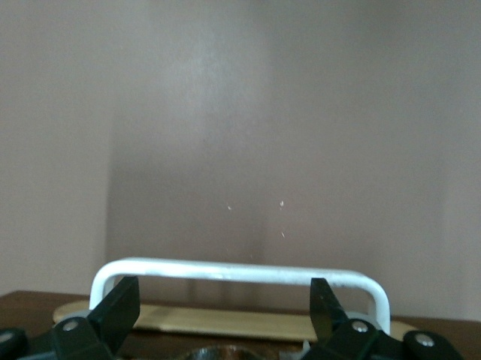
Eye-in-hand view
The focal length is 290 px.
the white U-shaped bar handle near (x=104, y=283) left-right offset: 7.1 cm to the left
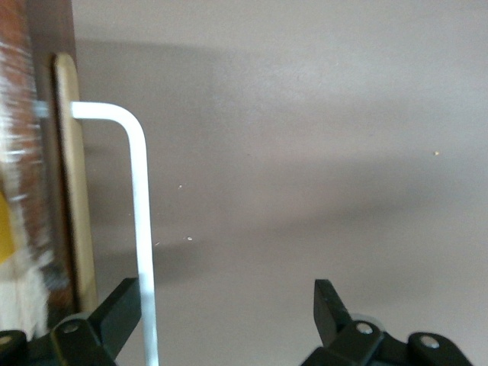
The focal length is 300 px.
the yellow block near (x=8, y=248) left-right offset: 9.3 cm to the left
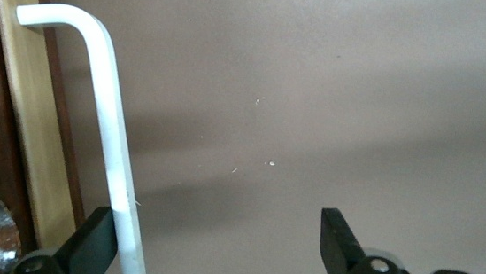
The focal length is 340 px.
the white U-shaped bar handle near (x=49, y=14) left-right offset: 6.7 cm to the left
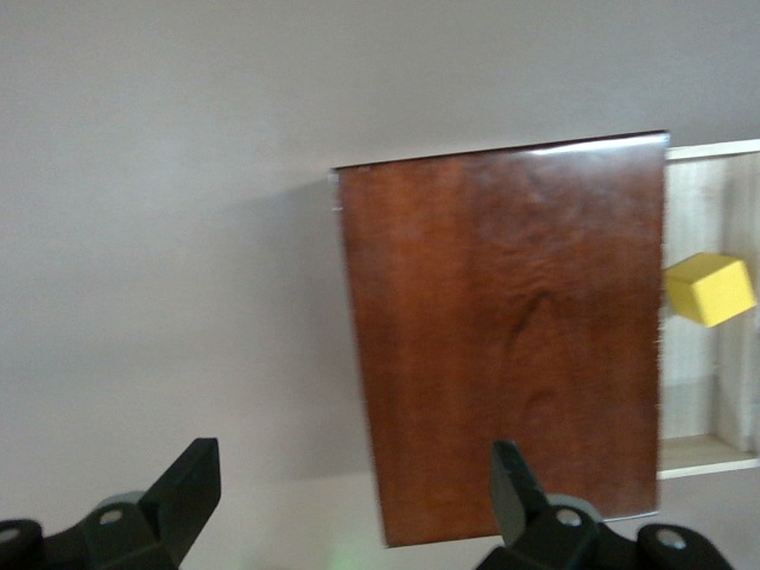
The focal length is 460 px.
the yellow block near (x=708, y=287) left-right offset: 29.8 cm to the right
